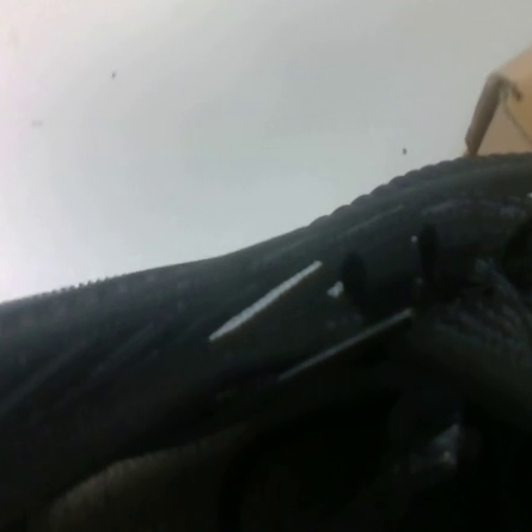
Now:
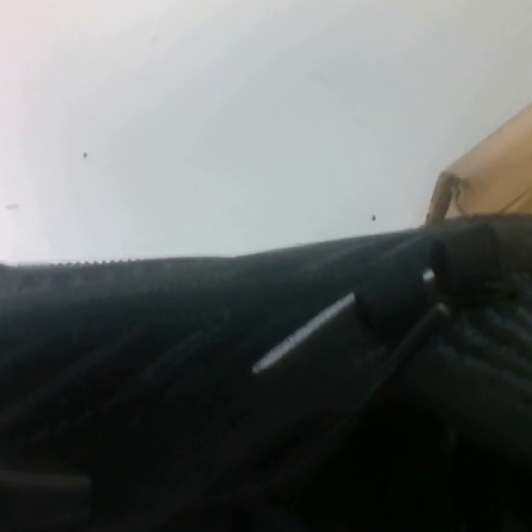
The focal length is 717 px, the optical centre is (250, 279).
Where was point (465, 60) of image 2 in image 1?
[491, 2]
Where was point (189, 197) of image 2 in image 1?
[205, 132]
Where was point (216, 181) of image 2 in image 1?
[233, 116]
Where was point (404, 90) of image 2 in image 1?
[428, 30]
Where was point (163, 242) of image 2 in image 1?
[177, 175]
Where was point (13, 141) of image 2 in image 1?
[29, 70]
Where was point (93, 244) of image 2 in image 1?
[106, 175]
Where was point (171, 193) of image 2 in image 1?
[187, 126]
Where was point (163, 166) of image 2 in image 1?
[179, 100]
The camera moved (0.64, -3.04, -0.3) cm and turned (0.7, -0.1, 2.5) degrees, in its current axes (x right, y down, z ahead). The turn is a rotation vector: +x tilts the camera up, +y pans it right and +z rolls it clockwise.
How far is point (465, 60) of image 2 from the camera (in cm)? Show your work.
Match in image 1: (491, 2)
Lens distortion: small
With the camera's turn undone = (491, 2) rotated by (-0.7, 0.1, -2.5) degrees = (479, 2)
Disparity in y = 2 - 60 = -58 px
Pixels from centre = 2 - 279 = -277 px
Depth = (focal length · move down - pixels from centre · move ahead) / disparity = (717 · (-3.04) - (-277) · (-0.3)) / (-58) = (-2179.68 - 83.1) / (-58) = -2262.78 / (-58) = 39.0 cm
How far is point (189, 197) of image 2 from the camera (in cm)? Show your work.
Match in image 1: (205, 132)
Lens distortion: small
With the camera's turn undone = (205, 132) rotated by (-0.7, 0.1, -2.5) degrees = (200, 143)
Disparity in y = 143 - 197 = -54 px
Pixels from centre = 143 - 279 = -136 px
Depth = (focal length · move down - pixels from centre · move ahead) / disparity = (717 · (-3.04) - (-136) · (-0.3)) / (-54) = (-2179.68 - 40.8) / (-54) = -2220.48 / (-54) = 41.1 cm
